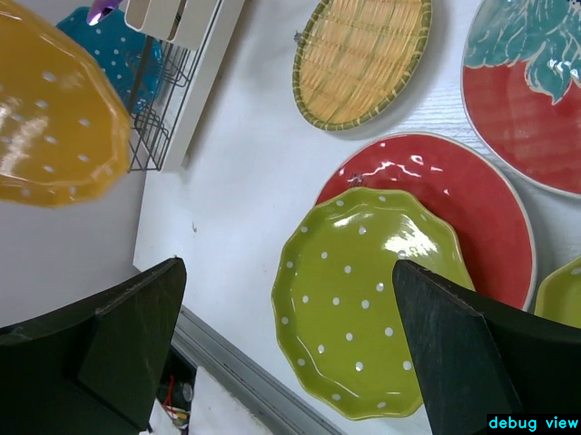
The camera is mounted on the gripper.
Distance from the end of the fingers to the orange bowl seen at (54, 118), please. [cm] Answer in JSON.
{"answer_cm": 23.9}

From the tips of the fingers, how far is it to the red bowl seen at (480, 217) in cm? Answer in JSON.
{"answer_cm": 18.5}

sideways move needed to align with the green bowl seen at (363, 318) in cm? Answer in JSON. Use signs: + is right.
{"right_cm": 6.6}

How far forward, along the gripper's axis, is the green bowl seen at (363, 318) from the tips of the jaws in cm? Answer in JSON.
{"answer_cm": 5.5}

